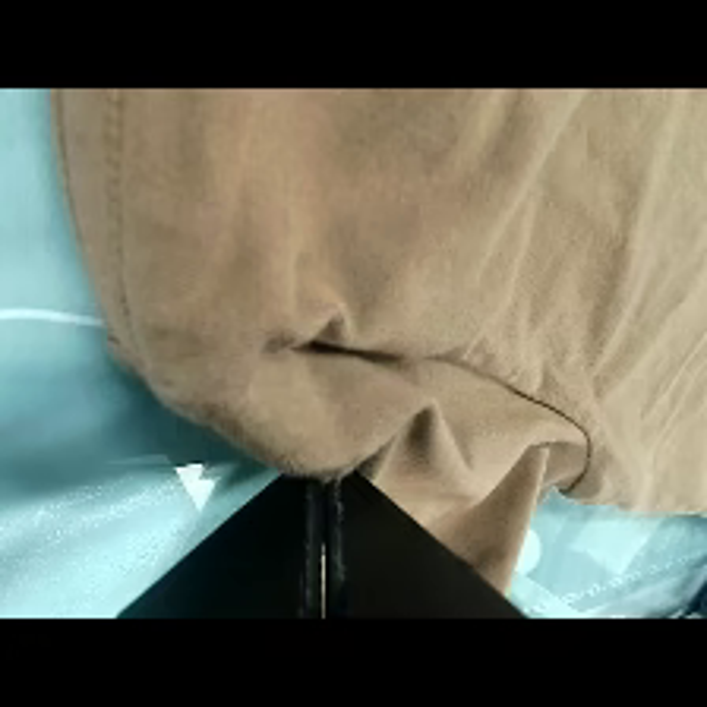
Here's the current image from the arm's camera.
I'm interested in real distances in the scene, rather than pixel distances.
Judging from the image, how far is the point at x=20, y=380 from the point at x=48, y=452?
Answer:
16 mm
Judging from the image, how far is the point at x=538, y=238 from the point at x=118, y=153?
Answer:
108 mm
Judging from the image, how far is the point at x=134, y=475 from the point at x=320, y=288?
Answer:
47 mm
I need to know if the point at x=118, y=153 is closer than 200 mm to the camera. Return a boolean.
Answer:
True
